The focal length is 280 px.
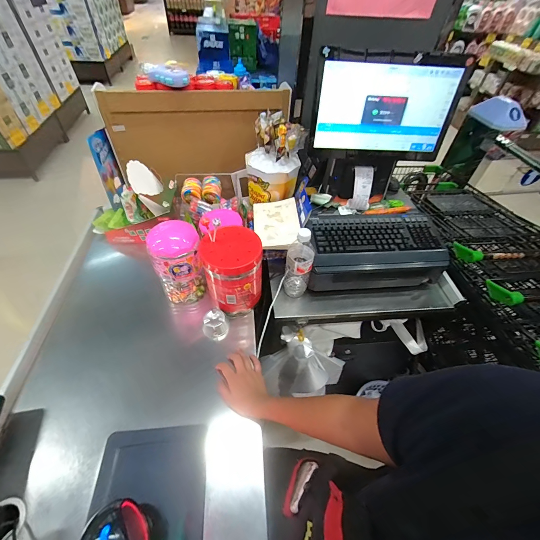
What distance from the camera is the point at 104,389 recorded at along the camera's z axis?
2.078ft

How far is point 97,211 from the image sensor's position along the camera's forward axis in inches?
39.95

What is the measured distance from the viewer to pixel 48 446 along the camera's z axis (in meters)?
0.563

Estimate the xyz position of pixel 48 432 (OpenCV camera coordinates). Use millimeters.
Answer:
(-459, 336, 580)

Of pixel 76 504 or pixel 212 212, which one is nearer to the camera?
pixel 76 504

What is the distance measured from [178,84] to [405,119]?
26.38 inches

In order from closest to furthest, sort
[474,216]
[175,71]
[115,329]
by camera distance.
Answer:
[115,329], [175,71], [474,216]

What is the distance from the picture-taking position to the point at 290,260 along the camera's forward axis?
729 mm

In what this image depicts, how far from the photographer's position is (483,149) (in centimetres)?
147.2

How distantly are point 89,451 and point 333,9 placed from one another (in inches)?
46.97

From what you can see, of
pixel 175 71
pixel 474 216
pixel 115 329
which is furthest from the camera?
pixel 474 216

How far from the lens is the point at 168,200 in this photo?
90.3cm

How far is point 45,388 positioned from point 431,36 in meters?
1.373

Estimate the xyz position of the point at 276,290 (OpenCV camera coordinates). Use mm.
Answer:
(19, 61, 839)

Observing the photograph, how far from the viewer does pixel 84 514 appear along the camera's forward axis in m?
0.496

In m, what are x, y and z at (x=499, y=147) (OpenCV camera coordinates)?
(1.094, -0.585, 1.339)

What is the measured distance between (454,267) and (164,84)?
41.57 inches

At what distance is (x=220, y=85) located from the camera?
867mm

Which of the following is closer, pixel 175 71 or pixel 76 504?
pixel 76 504

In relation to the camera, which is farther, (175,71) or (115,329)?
(175,71)

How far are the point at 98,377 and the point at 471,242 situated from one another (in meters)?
1.225

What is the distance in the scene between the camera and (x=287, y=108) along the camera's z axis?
91.2cm

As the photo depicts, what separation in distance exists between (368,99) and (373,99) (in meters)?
0.012
